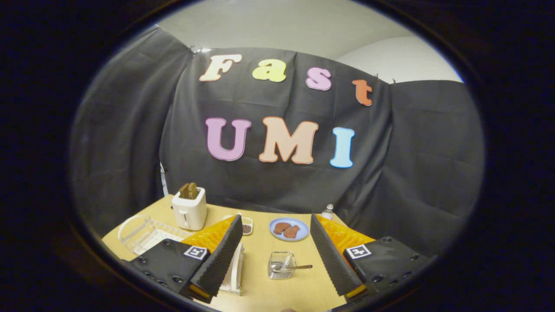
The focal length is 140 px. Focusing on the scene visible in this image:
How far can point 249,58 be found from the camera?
33.25 inches

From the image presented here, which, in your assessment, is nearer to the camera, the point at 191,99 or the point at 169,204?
the point at 169,204

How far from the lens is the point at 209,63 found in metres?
0.81

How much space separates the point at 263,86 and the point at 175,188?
111.6 cm

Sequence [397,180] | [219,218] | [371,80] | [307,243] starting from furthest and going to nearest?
[371,80]
[397,180]
[219,218]
[307,243]

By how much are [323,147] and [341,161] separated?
173 mm

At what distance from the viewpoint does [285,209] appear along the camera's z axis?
3.142 ft

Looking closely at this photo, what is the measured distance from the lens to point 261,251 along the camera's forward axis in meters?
0.47

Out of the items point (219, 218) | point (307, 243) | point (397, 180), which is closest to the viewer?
point (307, 243)

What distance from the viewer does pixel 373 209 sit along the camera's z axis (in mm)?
931

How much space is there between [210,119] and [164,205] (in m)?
0.75

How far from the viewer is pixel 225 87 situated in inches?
33.86

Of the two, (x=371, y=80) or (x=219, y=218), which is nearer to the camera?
(x=219, y=218)

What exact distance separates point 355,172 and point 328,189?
0.803 feet

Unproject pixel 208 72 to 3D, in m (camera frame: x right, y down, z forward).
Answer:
(-0.582, -0.843, 0.826)

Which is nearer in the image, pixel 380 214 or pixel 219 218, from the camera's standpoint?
pixel 219 218

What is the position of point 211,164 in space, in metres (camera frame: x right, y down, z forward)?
(-0.472, 0.021, 0.910)

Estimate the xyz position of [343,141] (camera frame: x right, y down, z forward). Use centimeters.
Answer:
(45.5, -16.7, 94.1)

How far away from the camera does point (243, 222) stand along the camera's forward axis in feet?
2.18

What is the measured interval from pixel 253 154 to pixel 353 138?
2.437 ft

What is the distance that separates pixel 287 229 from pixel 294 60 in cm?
138.0

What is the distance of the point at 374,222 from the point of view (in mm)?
866

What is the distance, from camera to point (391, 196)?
2.627ft
